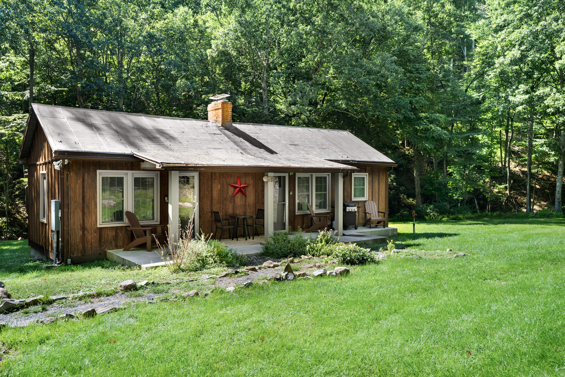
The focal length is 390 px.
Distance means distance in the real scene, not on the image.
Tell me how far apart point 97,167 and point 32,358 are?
19.9 ft

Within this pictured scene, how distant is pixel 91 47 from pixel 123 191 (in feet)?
44.2

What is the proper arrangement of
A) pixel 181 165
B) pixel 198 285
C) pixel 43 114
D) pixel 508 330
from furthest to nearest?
pixel 43 114 → pixel 181 165 → pixel 198 285 → pixel 508 330

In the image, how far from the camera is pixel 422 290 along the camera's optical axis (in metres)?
6.05

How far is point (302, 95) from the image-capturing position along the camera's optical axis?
21030mm

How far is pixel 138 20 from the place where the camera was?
71.5ft

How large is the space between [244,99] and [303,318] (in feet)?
63.3

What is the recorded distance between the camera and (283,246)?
31.2 feet

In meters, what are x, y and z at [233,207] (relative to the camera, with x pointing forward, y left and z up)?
(11.28, 1.39, -0.55)

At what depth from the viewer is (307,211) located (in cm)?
1293

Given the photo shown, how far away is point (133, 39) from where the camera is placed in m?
20.9

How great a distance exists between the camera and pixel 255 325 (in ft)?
15.1

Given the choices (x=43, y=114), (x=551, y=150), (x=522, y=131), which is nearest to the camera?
(x=43, y=114)

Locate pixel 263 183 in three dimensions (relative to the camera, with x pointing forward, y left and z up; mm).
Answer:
(12016, 564, 168)

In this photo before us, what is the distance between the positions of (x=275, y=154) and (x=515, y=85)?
50.8 ft

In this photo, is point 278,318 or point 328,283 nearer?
point 278,318

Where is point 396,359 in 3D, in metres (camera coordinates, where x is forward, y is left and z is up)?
(3.75, -1.08, -1.62)

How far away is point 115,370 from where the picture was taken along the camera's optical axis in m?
3.53

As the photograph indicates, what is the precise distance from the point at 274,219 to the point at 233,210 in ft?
5.07

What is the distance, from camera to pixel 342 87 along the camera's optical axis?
2243cm

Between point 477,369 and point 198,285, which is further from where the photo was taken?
point 198,285

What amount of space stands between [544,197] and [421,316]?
24250 mm
